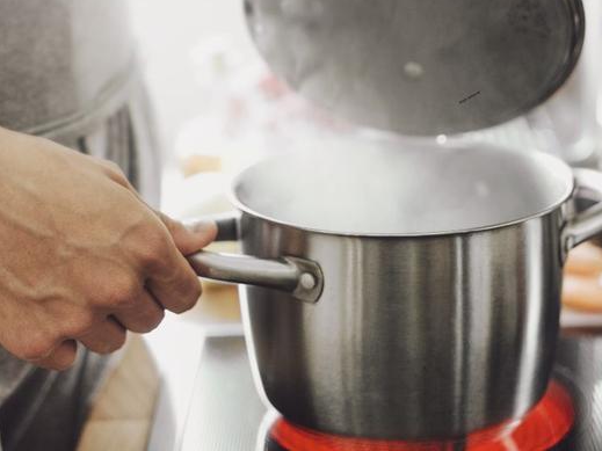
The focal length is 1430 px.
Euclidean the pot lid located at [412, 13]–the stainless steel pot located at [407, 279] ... 23 cm
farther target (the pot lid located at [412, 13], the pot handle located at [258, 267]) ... The pot lid
